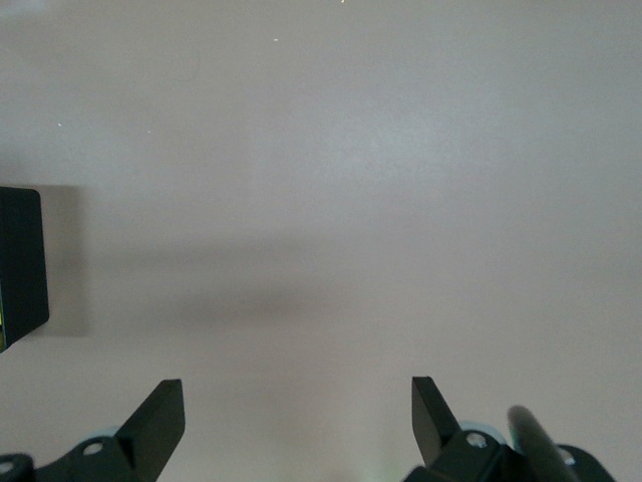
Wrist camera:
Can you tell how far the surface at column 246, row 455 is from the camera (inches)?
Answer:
27.1 in
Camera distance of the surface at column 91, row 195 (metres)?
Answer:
0.624 m
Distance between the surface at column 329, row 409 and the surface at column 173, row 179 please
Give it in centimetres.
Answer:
46.8 cm
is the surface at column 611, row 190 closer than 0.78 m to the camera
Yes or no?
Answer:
yes
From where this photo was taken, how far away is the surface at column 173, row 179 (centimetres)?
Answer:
61.8 cm
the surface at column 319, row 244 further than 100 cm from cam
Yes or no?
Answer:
no
